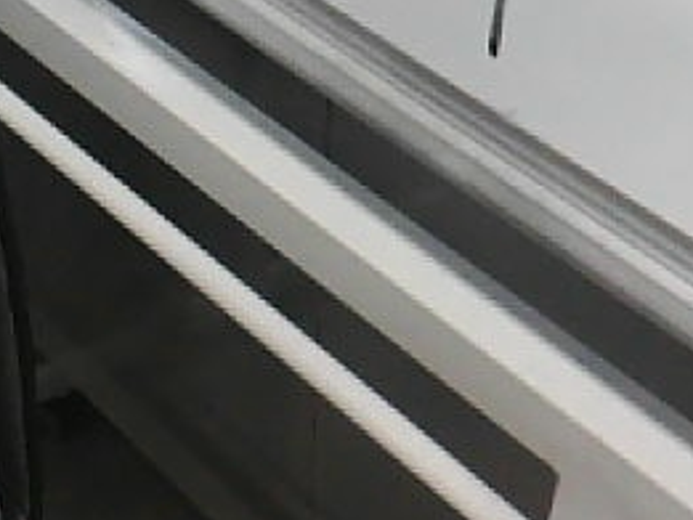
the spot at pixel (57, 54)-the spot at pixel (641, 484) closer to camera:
the spot at pixel (641, 484)
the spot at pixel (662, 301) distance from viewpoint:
24.1 centimeters
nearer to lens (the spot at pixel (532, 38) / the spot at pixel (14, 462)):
the spot at pixel (532, 38)
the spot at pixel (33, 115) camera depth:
45.2 centimeters
